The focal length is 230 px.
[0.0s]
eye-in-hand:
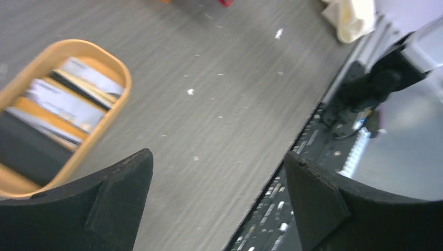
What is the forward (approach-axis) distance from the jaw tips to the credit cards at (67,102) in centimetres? 11.5 centimeters
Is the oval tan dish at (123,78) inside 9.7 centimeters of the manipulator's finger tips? no
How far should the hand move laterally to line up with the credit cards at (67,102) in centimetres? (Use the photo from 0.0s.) left: 18.4 centimeters
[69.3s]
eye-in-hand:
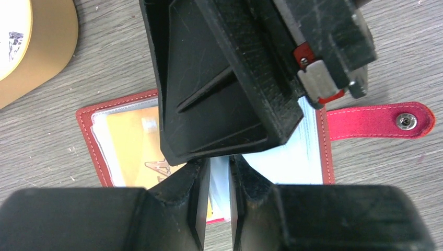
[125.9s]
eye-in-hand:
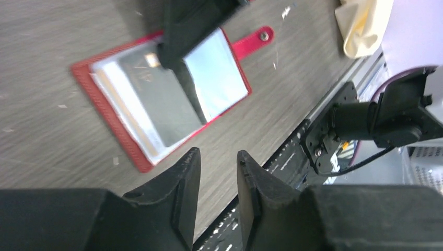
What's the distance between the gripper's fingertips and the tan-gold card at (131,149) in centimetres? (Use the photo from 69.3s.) 5.7 centimeters
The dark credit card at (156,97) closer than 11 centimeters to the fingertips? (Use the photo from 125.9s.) yes
